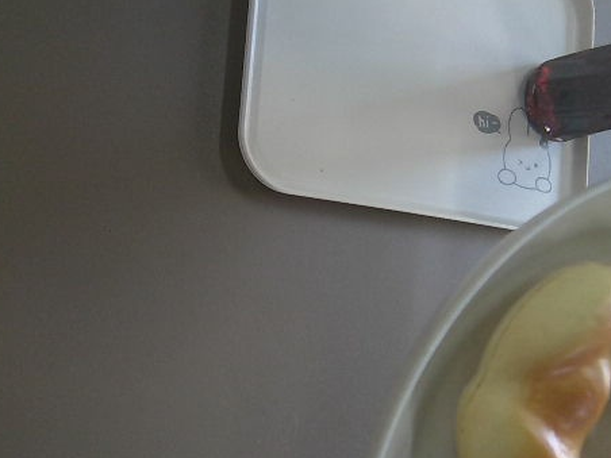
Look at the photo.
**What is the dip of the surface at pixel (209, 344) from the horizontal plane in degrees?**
0

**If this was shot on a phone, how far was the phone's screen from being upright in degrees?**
60

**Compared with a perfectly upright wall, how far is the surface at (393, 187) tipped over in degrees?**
88

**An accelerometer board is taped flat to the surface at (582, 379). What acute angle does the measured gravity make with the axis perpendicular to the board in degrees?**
20

